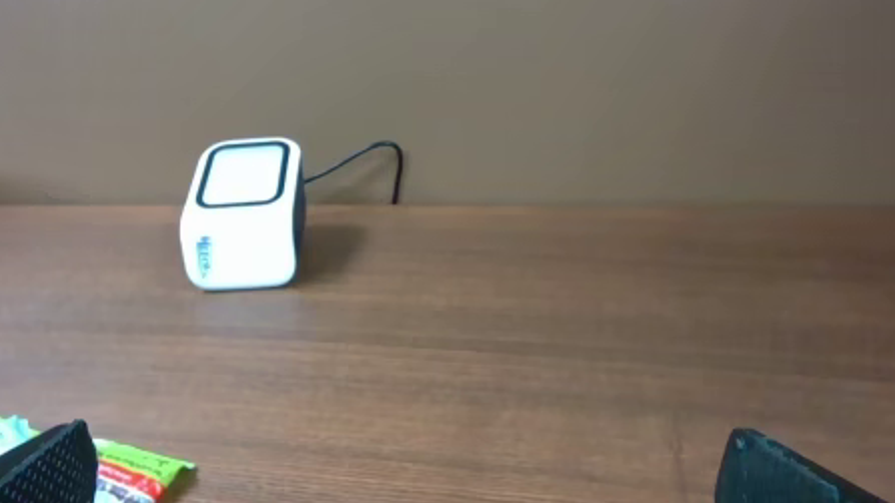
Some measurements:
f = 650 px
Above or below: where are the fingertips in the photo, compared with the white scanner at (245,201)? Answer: Below.
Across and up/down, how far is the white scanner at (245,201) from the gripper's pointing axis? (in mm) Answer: 130 mm left and 128 mm down.
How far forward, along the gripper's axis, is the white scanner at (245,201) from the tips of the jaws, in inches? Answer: 15.7 in.
